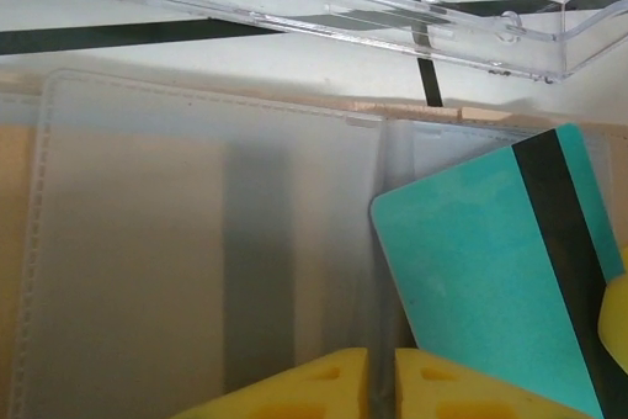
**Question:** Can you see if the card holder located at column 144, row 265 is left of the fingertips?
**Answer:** yes

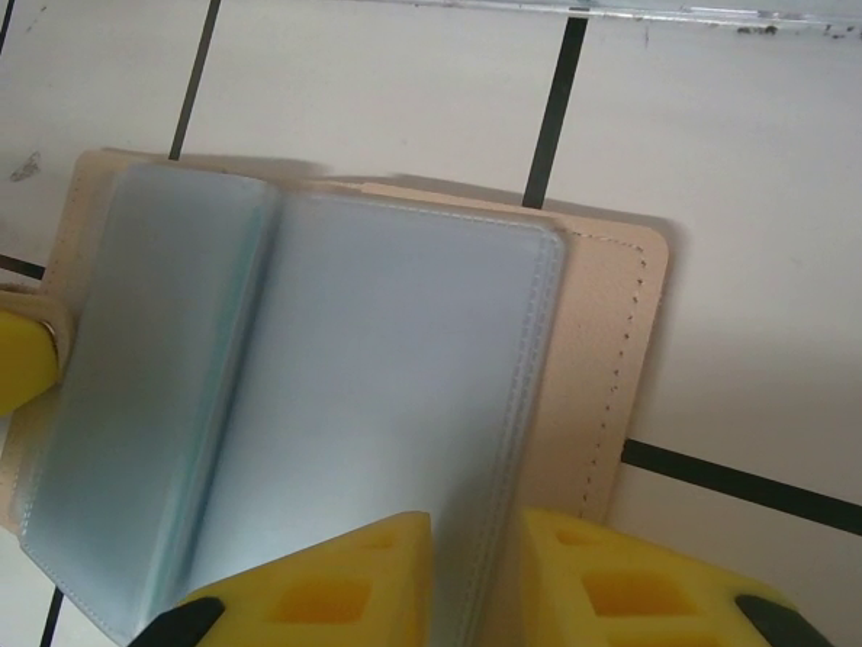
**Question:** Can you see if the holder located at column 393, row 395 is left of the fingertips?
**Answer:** yes

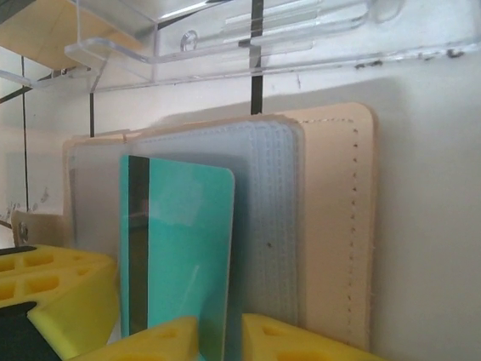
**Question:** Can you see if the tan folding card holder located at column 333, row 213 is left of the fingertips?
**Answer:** no

